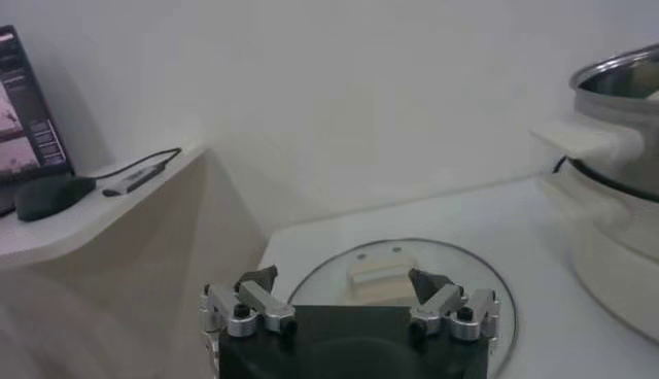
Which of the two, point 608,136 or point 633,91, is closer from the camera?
point 608,136

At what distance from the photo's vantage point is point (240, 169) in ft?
2.069

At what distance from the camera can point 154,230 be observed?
2.252ft

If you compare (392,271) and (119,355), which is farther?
(119,355)

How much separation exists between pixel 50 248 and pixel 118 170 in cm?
24.0

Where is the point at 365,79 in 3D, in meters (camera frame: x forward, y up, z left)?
(0.557, 0.183, -0.056)

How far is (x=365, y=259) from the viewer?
0.508m

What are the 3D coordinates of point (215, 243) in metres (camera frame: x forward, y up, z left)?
(0.695, -0.108, 0.237)

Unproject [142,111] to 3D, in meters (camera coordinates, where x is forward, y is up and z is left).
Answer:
(0.596, 0.140, 0.334)

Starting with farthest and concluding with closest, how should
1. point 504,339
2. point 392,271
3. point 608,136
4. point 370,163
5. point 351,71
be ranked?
point 370,163 → point 351,71 → point 392,271 → point 504,339 → point 608,136

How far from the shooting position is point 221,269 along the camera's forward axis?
2.354 feet

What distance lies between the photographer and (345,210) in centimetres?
65.6

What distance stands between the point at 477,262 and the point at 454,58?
0.319 metres

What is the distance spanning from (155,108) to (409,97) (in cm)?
44.0

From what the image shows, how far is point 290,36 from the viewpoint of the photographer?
0.536 meters

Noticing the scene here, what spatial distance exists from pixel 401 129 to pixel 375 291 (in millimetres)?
303

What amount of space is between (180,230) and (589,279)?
66.4 centimetres

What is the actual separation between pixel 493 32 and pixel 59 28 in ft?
2.281

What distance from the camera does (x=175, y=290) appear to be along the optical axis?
743mm

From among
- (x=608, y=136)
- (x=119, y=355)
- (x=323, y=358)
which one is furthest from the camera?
(x=119, y=355)

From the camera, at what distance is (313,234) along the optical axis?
24.31 inches

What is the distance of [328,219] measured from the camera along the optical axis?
2.139 ft

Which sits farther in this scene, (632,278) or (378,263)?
(378,263)
